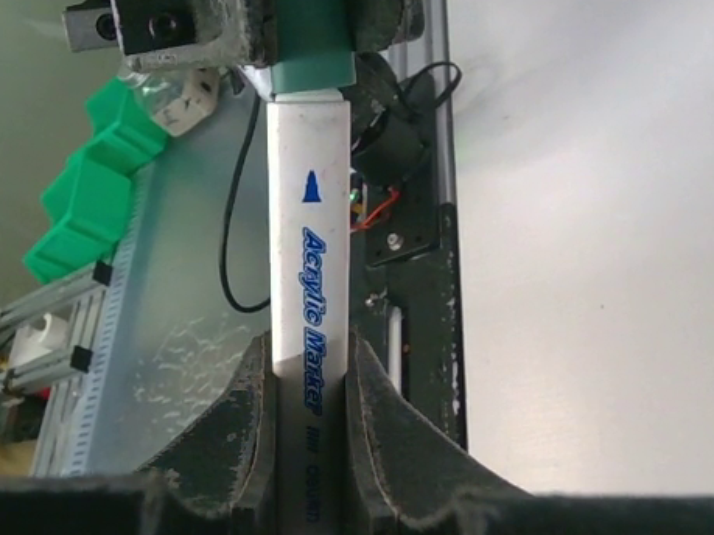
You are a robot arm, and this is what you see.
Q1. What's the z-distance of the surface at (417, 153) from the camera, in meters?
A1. approx. 0.584 meters

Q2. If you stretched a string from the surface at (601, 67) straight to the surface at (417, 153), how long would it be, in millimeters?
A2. approx. 158 millimeters

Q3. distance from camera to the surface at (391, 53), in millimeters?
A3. approx. 698 millimeters

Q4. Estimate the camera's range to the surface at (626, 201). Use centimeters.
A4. approx. 46.9 centimeters

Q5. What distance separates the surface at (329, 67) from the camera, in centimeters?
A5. approx. 9.9 centimeters

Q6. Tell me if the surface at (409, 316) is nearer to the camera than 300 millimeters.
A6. no

